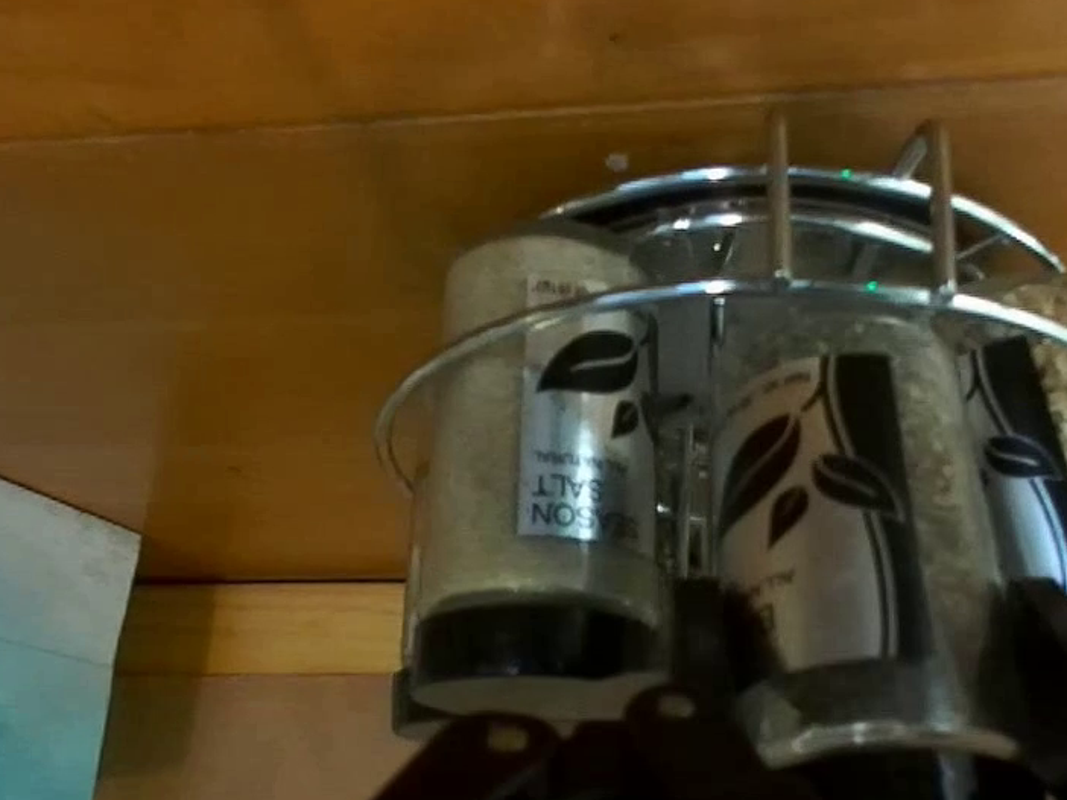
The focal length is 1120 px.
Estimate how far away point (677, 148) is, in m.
0.21
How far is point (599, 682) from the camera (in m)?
0.17
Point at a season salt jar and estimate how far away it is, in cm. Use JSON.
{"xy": [854, 539], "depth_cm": 15.4}
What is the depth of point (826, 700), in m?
0.14
